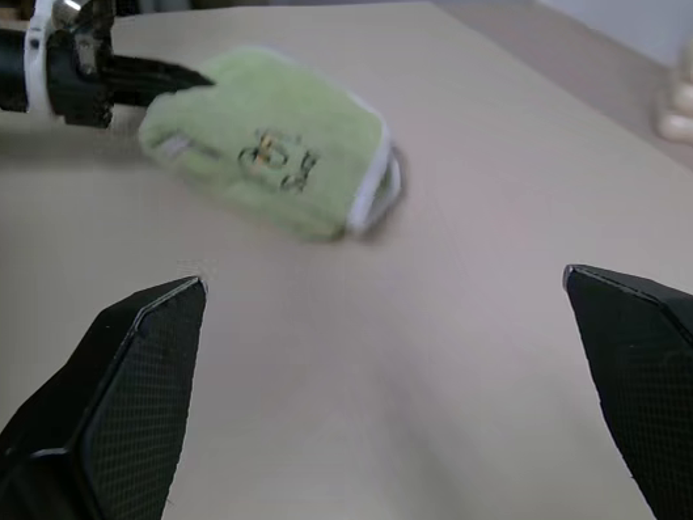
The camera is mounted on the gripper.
<question>What is the distance between the camera and the surface at (161, 324) in centimetres? Round it.</question>
<answer>roughly 8 centimetres</answer>
<question>Please identify which of the surface at (684, 487) and the surface at (379, 139) is nearest the camera.</question>
<answer>the surface at (684, 487)</answer>
<question>How far apart are the surface at (684, 487) and the surface at (155, 92) in real space, point to point in centimetres? Round it.</question>
<answer>roughly 36 centimetres</answer>
<question>How long would a straight line from the surface at (161, 324) to the surface at (198, 109) be in centimetres? Round it.</question>
<answer>roughly 29 centimetres</answer>
<question>How far is the surface at (68, 62) from me, looking through this camera in centimetres? Round it.</question>
<answer>roughly 32 centimetres</answer>
